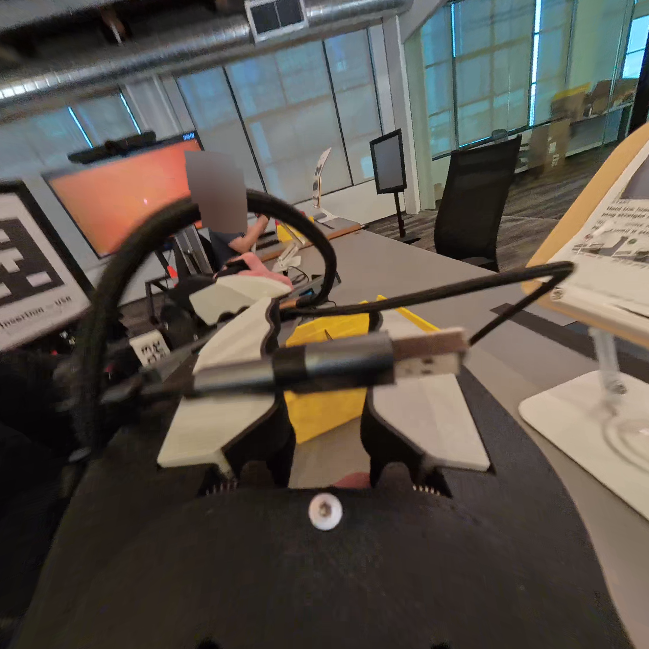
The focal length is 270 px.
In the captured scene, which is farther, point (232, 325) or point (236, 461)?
point (232, 325)

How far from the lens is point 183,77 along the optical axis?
152.04 inches

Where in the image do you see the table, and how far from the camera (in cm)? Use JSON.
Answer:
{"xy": [404, 267], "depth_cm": 102.5}

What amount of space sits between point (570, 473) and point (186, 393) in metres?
0.420

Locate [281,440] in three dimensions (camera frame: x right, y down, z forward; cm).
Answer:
(-1.2, 3.3, 7.8)

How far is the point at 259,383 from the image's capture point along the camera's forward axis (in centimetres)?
7.3

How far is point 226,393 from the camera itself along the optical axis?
0.250 ft

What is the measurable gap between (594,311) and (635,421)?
178 millimetres

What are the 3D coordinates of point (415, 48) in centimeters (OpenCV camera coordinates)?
(136.4, -414.7, 409.2)

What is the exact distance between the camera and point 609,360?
13.04 inches

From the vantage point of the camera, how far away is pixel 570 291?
29.8 centimetres

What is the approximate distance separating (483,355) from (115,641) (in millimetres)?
570

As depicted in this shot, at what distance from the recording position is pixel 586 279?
29.4 cm

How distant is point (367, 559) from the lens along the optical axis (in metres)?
0.043

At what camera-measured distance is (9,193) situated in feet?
1.826

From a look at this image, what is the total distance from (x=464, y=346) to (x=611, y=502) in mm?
378

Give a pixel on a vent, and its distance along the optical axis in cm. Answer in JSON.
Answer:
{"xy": [275, 14], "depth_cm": 319.4}

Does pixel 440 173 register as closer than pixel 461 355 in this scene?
No

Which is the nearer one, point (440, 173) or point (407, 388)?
point (407, 388)
